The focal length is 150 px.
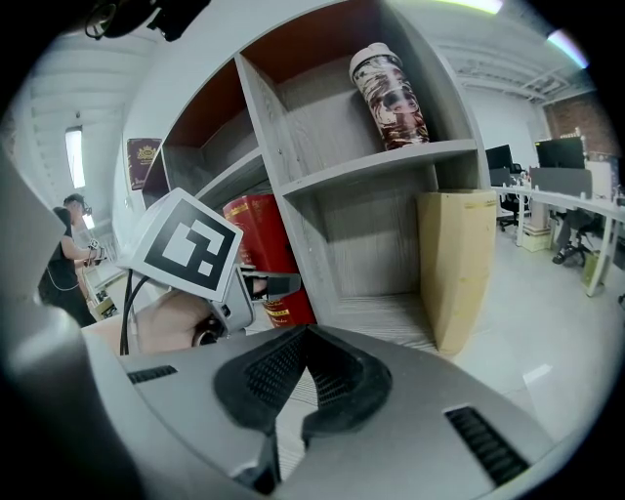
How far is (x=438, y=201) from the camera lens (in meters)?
0.139

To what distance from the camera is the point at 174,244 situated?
7.3 centimetres

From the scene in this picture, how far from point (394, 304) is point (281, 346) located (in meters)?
0.295

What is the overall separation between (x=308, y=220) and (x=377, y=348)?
21.4 cm

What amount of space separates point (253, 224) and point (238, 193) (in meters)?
0.226

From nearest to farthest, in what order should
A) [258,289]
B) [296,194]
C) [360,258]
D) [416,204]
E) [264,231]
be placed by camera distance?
[258,289]
[264,231]
[296,194]
[416,204]
[360,258]

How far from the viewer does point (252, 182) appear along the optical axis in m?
0.282

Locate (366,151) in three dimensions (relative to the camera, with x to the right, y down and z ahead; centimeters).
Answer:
(10.3, -18.5, 23.4)

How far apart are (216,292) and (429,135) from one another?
1.006ft

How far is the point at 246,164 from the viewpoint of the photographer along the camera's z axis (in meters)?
0.186

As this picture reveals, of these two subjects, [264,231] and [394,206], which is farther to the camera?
[394,206]

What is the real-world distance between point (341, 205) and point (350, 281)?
7.12 inches

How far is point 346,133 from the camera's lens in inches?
9.12

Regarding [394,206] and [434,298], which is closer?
[434,298]

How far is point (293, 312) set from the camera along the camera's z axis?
20.9 cm

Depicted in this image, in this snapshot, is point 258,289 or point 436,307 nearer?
point 258,289

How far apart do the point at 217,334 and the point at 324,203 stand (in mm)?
286

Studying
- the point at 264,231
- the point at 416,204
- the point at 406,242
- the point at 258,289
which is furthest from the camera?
the point at 406,242

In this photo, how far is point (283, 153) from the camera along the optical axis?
20.1 cm

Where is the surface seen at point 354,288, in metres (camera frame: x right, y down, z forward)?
(0.106, 0.092, 0.351)

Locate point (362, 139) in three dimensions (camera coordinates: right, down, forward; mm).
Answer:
(96, -209, 227)

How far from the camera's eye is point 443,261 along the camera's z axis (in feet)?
0.489

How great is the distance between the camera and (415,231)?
255mm
